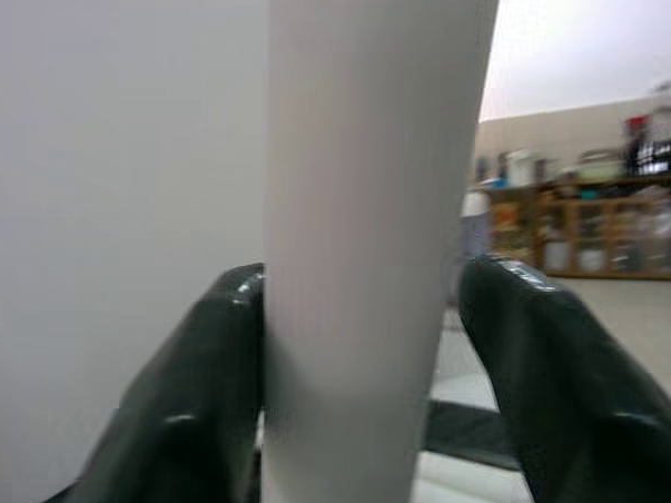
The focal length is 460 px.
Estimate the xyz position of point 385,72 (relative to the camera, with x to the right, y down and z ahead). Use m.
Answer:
(0.007, -0.024, 0.061)

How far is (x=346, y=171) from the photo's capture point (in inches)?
2.55

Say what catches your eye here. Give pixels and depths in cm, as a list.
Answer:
- white leg (372, 227): 6.6 cm

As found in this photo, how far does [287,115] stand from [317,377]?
0.04 metres

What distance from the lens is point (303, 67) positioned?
0.206 ft

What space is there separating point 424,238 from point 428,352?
2.2cm

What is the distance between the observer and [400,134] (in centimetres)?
6.3

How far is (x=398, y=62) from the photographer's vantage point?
60 millimetres

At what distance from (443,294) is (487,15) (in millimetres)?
41

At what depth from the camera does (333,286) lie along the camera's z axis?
0.07 metres

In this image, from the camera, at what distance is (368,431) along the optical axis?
76 millimetres

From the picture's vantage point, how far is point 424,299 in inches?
2.78

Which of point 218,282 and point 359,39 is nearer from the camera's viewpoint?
point 359,39

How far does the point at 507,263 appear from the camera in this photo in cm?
8.5

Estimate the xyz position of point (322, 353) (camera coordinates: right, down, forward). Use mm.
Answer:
(-2, 16, 72)
